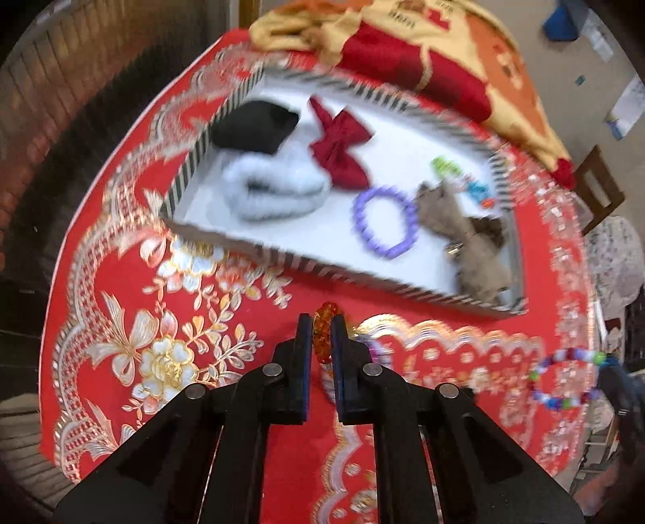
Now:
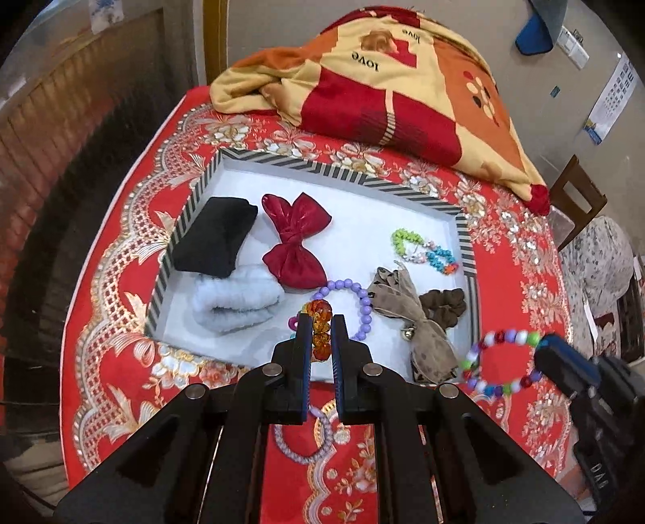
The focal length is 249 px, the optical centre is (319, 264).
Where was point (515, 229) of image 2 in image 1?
[542, 192]
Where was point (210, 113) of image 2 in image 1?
[248, 49]
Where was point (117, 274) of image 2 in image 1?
[137, 174]
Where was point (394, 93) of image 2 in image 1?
[430, 48]
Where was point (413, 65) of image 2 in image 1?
[447, 29]
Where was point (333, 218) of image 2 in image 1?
[376, 133]
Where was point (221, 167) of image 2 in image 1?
[262, 83]
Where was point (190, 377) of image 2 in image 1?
[203, 277]
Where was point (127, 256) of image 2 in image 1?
[151, 157]
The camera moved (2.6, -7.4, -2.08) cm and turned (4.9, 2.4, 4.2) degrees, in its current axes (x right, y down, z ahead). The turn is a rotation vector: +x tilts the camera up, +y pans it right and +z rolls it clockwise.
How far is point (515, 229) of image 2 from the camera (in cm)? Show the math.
In image 1: (542, 192)
Lens distortion: too large to triangulate
Depth ≈ 37.4 cm
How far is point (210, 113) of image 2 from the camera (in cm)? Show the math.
In image 1: (248, 49)
Lens distortion: too large to triangulate
Depth ≈ 33.4 cm
